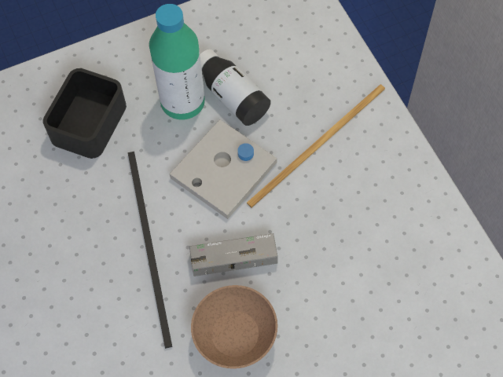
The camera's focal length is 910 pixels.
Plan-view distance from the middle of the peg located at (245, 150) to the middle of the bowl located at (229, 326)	22.7 centimeters
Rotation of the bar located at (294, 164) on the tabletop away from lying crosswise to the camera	44°
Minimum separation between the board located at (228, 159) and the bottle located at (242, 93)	1.2 centimeters
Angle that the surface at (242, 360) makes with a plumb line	35°
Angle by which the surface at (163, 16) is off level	0°
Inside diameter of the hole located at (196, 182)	1.2 centimeters
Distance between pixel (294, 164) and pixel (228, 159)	8.2 centimeters
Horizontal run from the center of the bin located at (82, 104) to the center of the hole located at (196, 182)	16.6 centimeters
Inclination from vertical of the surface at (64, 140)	0°
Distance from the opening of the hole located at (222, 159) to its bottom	1.0 centimeters
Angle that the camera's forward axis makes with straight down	26°
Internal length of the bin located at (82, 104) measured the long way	8.3 centimeters
